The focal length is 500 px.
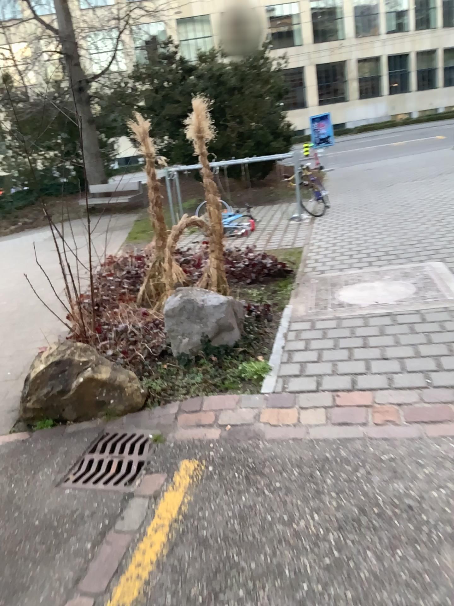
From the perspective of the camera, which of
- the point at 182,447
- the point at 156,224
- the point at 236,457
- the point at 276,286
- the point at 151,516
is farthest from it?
the point at 276,286

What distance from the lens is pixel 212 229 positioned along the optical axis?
14.2ft

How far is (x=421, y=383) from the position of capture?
9.15 feet

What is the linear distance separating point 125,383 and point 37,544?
113cm

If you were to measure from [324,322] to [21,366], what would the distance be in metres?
2.40

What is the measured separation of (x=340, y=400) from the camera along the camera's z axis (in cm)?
275

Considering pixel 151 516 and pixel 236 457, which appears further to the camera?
pixel 236 457

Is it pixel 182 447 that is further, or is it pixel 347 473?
pixel 182 447

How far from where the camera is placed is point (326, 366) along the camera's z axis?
3.15 metres

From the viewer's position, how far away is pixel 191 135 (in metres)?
4.22

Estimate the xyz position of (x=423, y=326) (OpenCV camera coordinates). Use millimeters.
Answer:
(1361, 209, 3479)

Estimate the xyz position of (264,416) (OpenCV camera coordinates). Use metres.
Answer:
(0.21, 0.65, 2.75)

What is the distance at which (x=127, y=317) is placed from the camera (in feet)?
13.5

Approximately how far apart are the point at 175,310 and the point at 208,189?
1264 millimetres

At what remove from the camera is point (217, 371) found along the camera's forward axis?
3.29m

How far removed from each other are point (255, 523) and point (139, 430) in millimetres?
1019

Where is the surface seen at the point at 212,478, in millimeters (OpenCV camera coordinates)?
(-60, 837, 2326)

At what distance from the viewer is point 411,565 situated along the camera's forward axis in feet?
5.60

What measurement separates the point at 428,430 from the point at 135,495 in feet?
4.66

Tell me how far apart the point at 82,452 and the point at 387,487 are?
1552mm

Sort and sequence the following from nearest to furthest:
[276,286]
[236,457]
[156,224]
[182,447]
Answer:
[236,457] < [182,447] < [156,224] < [276,286]

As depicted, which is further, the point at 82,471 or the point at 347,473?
the point at 82,471

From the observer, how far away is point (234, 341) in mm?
3549
